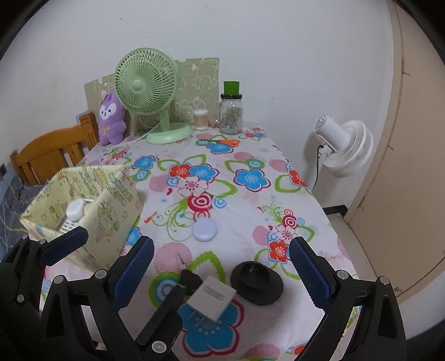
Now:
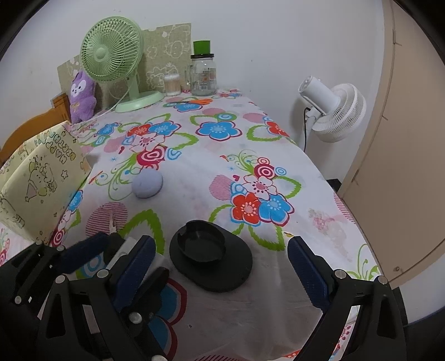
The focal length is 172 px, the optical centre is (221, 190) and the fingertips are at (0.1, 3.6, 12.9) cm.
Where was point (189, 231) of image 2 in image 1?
[244, 268]
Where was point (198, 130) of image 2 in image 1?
[235, 178]
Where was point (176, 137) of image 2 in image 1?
[218, 185]
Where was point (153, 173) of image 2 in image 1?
[208, 221]
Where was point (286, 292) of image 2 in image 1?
[303, 304]
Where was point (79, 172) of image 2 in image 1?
[135, 211]
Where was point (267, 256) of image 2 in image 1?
[292, 282]
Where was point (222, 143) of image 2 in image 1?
[256, 194]
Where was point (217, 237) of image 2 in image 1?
[263, 273]
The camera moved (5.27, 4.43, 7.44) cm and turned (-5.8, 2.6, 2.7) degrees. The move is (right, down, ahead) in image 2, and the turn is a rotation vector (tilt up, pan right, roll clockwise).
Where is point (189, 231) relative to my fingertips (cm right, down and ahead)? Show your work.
Match in image 1: (244, 268)
Lens distortion: too large to triangulate
Depth by eye ≈ 13.9 cm
Right of the camera = (x - centre x) · depth / focal length = (189 - 221) · 13.9 / 172 = -2.6 cm
Down from the camera = (y - centre y) · depth / focal length = (231 - 190) · 13.9 / 172 = 3.3 cm
From the fingertips = (right, down, depth) - fingertips = (-2.6, 3.3, 13.9) - (0.1, 3.6, 12.9) = (-2.7, -0.3, 1.0) cm
Between the fingers? maybe
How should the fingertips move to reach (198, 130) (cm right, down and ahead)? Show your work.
Match in image 1: (235, 178)
Lens distortion: too large to triangulate
Depth by eye ≈ 29.5 cm
Right of the camera ≈ -4.0 cm
Down from the camera ≈ -10.9 cm
From the fingertips = (right, down, depth) - fingertips = (-4.0, -10.9, 29.5) - (0.1, 3.6, 12.9) = (-4.1, -14.5, 16.6) cm
Between the fingers? no
